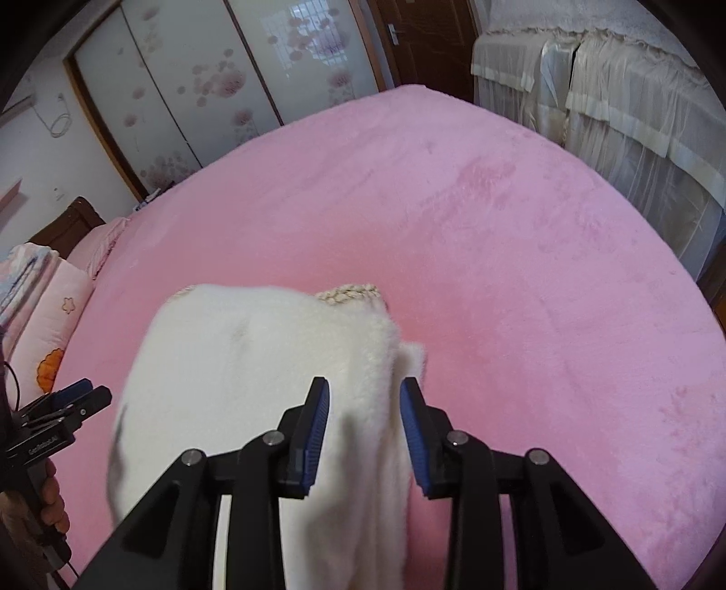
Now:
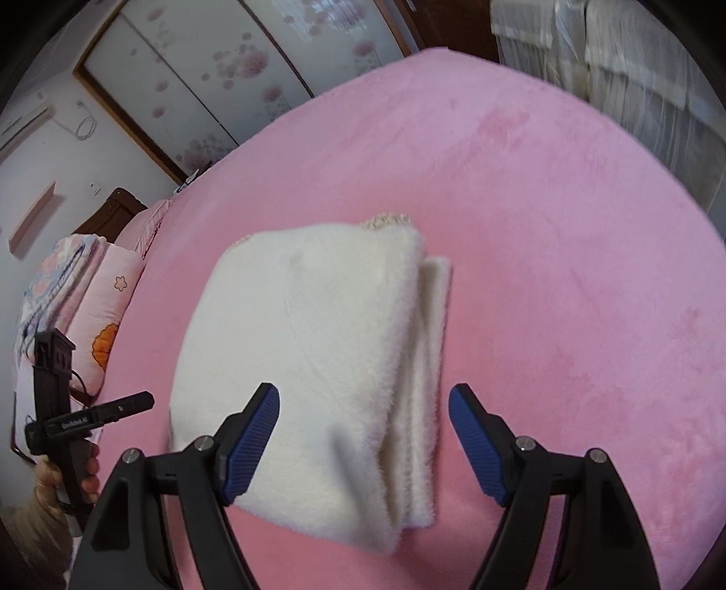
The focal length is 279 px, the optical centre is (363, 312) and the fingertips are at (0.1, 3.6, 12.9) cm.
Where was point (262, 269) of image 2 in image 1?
[202, 336]
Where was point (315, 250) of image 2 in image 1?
[264, 323]
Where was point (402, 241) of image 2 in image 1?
[370, 334]
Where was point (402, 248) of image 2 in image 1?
[371, 345]
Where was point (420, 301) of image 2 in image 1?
[390, 409]
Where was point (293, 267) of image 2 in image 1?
[236, 344]
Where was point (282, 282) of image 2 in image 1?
[224, 361]
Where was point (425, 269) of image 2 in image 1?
[396, 364]
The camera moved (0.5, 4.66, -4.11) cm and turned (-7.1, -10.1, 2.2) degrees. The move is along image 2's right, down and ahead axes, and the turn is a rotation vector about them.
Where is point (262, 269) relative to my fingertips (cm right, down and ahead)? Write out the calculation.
In image 1: (202, 336)
Lens distortion: too large to triangulate
Estimated depth: about 29.5 cm
Right of the camera: about -11.4 cm
Down from the camera: about -4.8 cm
From the fingertips = (right, down, depth) - fingertips = (-11.4, -4.8, 29.5) - (0.1, 3.6, 12.9) = (-11.5, -8.4, 16.6) cm
Between the fingers? no
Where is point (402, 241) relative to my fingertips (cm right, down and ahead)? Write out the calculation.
In image 1: (370, 334)
Lens distortion: small
With the camera's turn undone = (370, 334) rotated by (7.1, 10.1, -2.2) degrees = (420, 298)
Shift in y = 298 - 241 = 57 px
Pixels from centre = 298 - 312 = -14 px
Depth = (focal length * move down - pixels from centre * move ahead) / shift = (279 * 4.66 - (-14) * (-4.11)) / 57 = (1300.14 - 57.54) / 57 = 1242.6 / 57 = 21.8 cm
Right of the camera: about 3.1 cm
Down from the camera: about -5.7 cm
From the fingertips = (right, down, depth) - fingertips = (3.1, -5.7, 21.8) - (0.1, 3.6, 12.9) = (3.0, -9.3, 8.9) cm
Between the fingers? no
